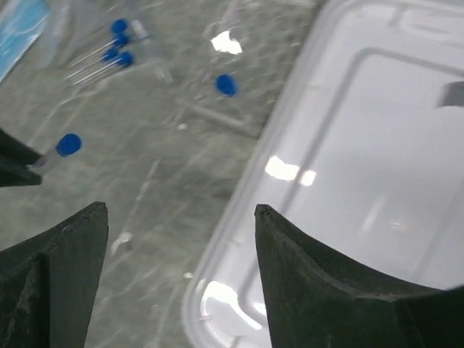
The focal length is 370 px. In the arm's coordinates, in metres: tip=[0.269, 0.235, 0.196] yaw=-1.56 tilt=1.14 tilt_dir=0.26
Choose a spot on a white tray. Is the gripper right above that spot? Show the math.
White tray: at (407, 157)
Going straight down, the gripper lands at: (293, 227)
Offset right in the image ≈ 0.086 m
Offset up in the image ≈ 0.043 m
Image right, in the arm's axes = (cos(yaw), sin(yaw)) = (cos(-1.56), sin(-1.56)) = (0.011, -1.000)
Image up, in the arm's axes = (-sin(yaw), cos(yaw)) = (1.000, 0.011)
Move = offset right × image right + offset up × image up = 0.086 × (0.011, -1.000) + 0.043 × (1.000, 0.011) = (0.044, -0.086) m
Target = tip + move = (0.269, 0.235) + (0.044, -0.086) = (0.313, 0.149) m
Distance to move = √(0.044² + (-0.086)²) = 0.097 m
Lined up (within 0.02 m)? 0.097 ≥ 0.02, so no
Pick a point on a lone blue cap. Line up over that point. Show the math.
Lone blue cap: at (223, 86)
Going straight down, the gripper lands at: (293, 227)
Offset right in the image ≈ -0.022 m
Offset up in the image ≈ 0.094 m
Image right, in the arm's axes = (cos(yaw), sin(yaw)) = (cos(-1.56), sin(-1.56)) = (0.011, -1.000)
Image up, in the arm's axes = (-sin(yaw), cos(yaw)) = (1.000, 0.011)
Move = offset right × image right + offset up × image up = -0.022 × (0.011, -1.000) + 0.094 × (1.000, 0.011) = (0.094, 0.023) m
Target = tip + move = (0.269, 0.235) + (0.094, 0.023) = (0.363, 0.258) m
Distance to move = √(0.094² + 0.023²) = 0.097 m
Lined up before the move (within 0.02 m)? 0.097 ≥ 0.02, so no
